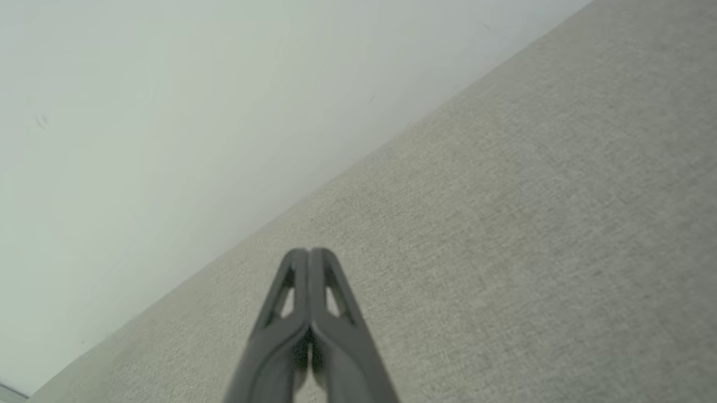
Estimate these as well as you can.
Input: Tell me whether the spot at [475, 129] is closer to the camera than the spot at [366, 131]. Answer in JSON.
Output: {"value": true}
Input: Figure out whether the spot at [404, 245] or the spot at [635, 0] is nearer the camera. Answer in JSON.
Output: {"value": "spot at [404, 245]"}
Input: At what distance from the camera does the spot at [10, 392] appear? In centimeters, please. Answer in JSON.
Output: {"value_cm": 87.9}
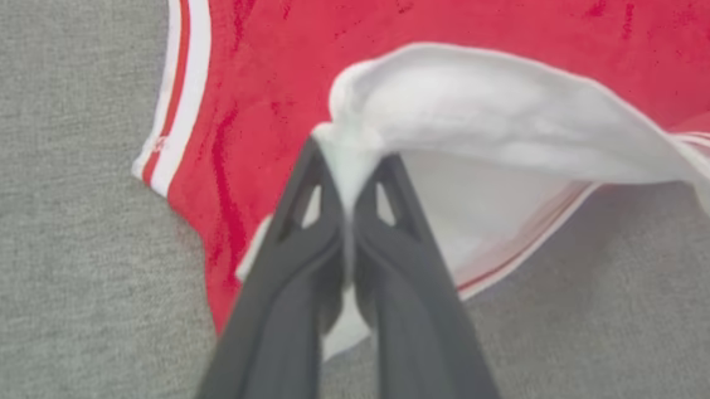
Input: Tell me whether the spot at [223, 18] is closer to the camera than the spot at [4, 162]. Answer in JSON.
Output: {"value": false}
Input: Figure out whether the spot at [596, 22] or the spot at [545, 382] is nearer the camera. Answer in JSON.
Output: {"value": "spot at [545, 382]"}
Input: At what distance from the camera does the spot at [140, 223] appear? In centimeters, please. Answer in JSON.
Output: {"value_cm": 20.9}
